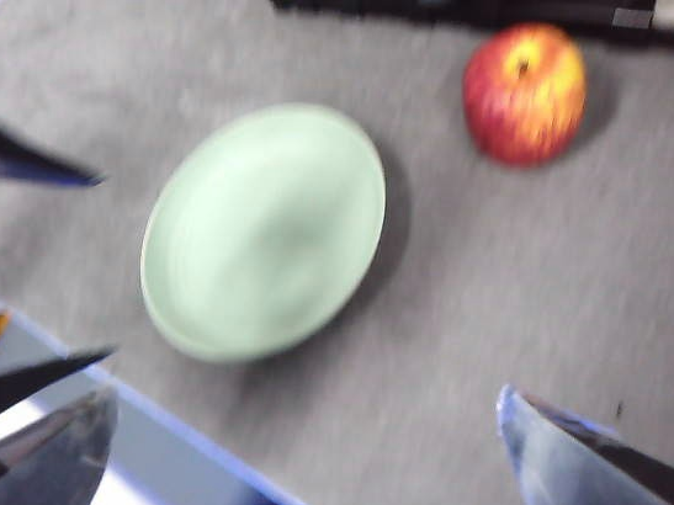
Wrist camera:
Prompt: What vertical jog, in the gripper's own frame, puts the fingertips in line with the apple?
(a) up by 6.5 cm
(b) down by 6.5 cm
Response: a

Prompt: Does the TCP fall short of the plate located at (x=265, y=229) after 13 cm along its heading?
(a) Yes
(b) No
Response: a

Prompt: At what distance from the camera does the apple appear?
(a) 20.6 cm
(b) 13.7 cm
(c) 31.2 cm
(d) 9.0 cm
Response: c

Prompt: How should I move, left or right, to get my gripper in line with the plate?
(a) right
(b) left
Response: b

Prompt: Sideways move to line up with the apple, please.
(a) left by 11.8 cm
(b) right by 11.8 cm
Response: b

